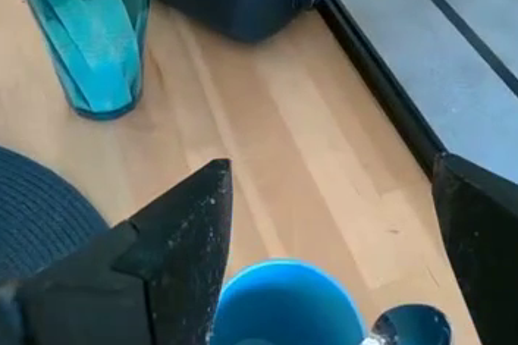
To grab the cup at pixel 281,316 from the side while staying clear of the metal spoon at pixel 404,336, approach from its right or left side, camera's view? Answer: left
Mirror this picture across its horizontal midline: is the metal spoon at pixel 404,336 now right or left of centre? Answer: right
